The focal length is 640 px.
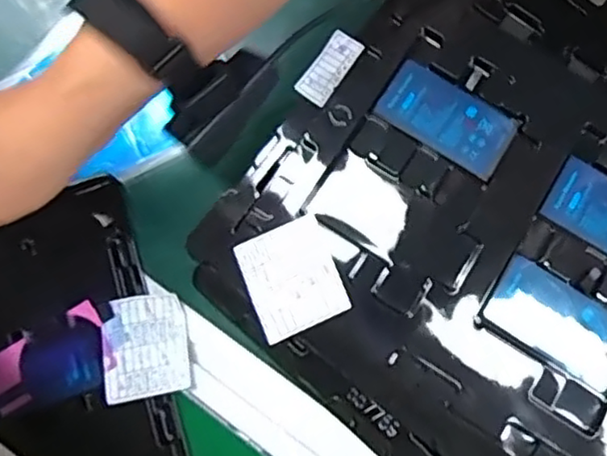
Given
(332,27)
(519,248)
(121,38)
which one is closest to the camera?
(121,38)

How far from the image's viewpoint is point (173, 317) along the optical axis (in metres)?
0.45

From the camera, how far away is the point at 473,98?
15.60 inches

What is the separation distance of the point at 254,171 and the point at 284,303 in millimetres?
85

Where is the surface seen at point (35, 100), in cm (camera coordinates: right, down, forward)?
(-12.7, -6.5, 34.5)

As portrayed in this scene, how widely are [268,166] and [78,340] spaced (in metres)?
0.16

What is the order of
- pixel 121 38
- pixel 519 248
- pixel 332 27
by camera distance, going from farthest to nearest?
pixel 332 27 > pixel 519 248 > pixel 121 38

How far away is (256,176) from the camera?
42.0 centimetres

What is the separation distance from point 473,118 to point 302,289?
0.483 ft

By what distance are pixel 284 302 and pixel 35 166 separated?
14.8 cm

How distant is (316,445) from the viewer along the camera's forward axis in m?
0.44

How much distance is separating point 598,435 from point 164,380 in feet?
0.85

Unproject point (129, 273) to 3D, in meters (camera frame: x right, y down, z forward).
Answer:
(-0.106, 0.025, 0.457)

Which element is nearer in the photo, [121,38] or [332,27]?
[121,38]

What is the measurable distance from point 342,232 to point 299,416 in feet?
0.41

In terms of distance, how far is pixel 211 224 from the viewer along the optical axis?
41.9 centimetres

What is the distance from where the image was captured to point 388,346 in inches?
15.13

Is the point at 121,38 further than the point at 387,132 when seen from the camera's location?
No

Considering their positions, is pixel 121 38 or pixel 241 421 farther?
pixel 241 421

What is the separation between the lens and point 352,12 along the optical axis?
0.42m

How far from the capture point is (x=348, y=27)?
1.392 ft

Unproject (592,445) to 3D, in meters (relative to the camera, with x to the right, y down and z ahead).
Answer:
(0.163, 0.122, 0.361)

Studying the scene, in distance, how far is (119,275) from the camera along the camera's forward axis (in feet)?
1.49
